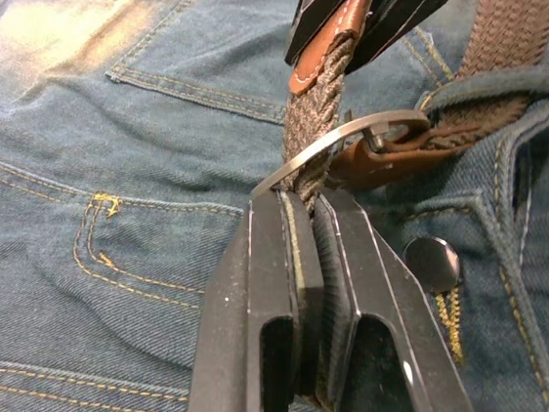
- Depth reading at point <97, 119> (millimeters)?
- roughly 226 millimetres
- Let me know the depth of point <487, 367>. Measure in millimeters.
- roughly 100 millimetres
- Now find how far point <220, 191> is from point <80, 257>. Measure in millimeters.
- roughly 69 millimetres
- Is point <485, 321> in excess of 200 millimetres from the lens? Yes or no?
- no
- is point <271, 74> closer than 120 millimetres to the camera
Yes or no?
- no
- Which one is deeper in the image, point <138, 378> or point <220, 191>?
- point <220, 191>
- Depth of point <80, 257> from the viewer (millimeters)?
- roughly 172 millimetres
